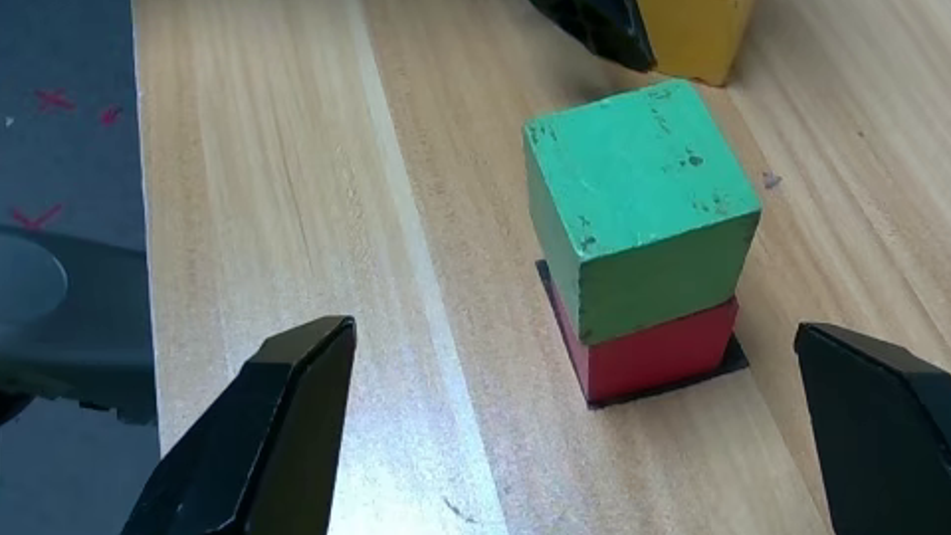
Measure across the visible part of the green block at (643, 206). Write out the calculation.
Real size: about 5.3 cm
Edge pixels: (609, 99), (679, 316)
Apparent size = sqrt((679 - 609)^2 + (316 - 99)^2) = 228 px
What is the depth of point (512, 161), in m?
0.270
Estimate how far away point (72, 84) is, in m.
1.484
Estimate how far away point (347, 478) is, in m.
0.218
